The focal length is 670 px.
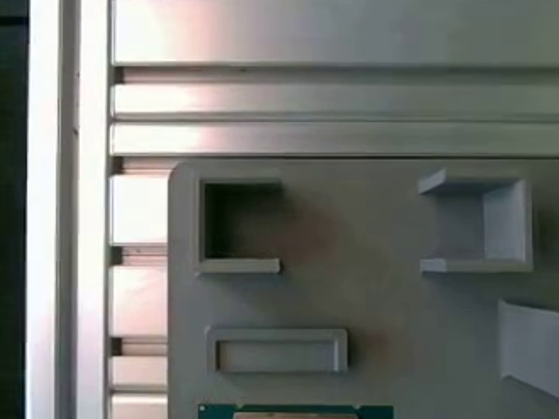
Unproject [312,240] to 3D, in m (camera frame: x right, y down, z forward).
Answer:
(0.014, 0.013, 0.287)

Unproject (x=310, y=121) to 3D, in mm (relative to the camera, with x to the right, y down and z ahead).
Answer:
(14, -38, 297)

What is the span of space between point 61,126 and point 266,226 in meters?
0.10

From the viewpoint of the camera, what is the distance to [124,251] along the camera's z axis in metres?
0.29

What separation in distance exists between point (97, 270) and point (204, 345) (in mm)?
57

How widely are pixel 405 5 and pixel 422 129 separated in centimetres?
5.5

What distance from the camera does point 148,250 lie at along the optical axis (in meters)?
0.29

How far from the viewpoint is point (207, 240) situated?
0.26 metres

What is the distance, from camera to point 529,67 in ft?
0.98

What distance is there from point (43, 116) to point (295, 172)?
0.11 metres

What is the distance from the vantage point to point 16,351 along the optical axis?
1100 mm

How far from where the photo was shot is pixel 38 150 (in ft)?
0.96

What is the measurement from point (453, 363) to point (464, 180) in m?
0.08

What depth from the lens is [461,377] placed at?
0.932ft

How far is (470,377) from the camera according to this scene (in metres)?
0.28

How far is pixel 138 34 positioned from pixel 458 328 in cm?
18.8

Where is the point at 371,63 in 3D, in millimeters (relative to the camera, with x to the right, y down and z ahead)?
(40, -64, 299)

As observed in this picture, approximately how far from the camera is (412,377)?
0.930ft
